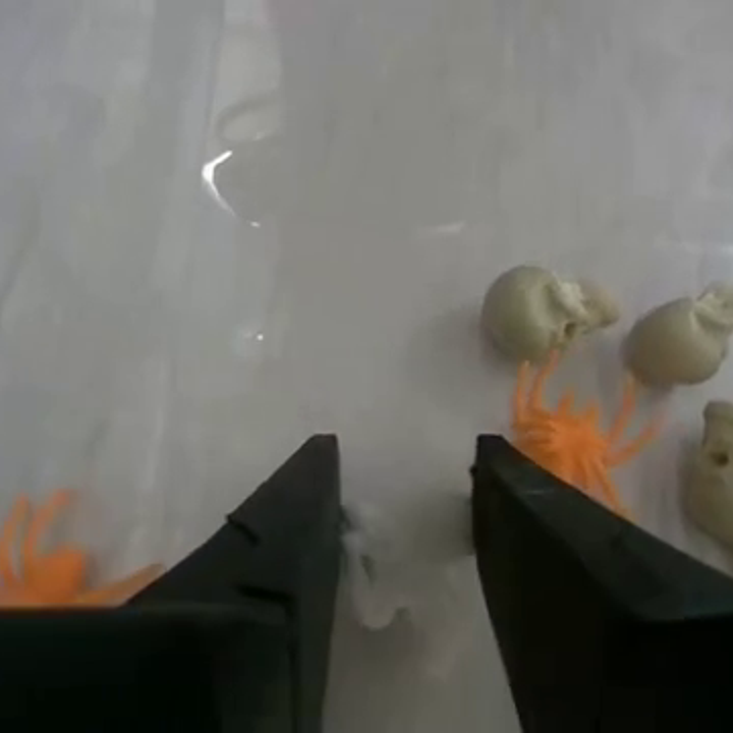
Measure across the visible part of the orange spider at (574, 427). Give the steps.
Real size ≈ 2.2 cm
Opposite edges: (514, 406), (639, 451)
Apparent size = √((639 - 514)² + (451 - 406)²) = 133 px
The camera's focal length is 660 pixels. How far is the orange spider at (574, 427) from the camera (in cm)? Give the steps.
Distance from the camera = focal length · real size / apparent size = 660 · 2.2 / 133 = 10.9 cm
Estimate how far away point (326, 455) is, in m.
0.10
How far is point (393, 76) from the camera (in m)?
0.14
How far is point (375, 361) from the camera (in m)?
0.11
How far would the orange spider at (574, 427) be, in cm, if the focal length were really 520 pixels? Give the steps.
Distance from the camera = focal length · real size / apparent size = 520 · 2.2 / 133 = 8.6 cm
